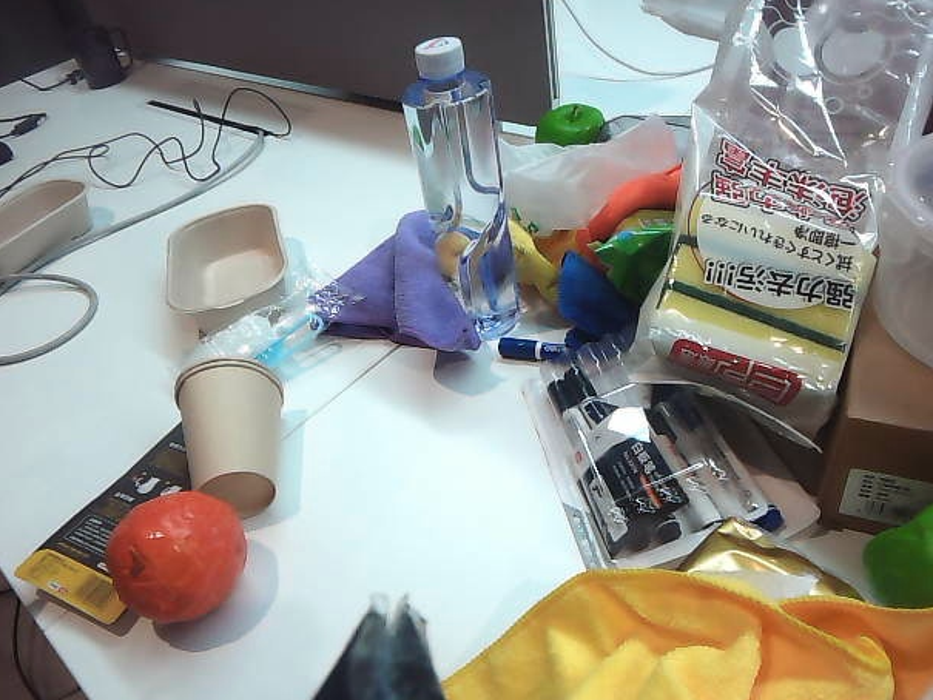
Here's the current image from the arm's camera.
Q1. Based on this wrist cam shot, is the box at 878,478 left of where the TCP is now? (Y/N)
A1. N

Q2. Going 100 millimeters along the direction the fingers point: short of the box at 878,478 still? (Y/N)
A2. Y

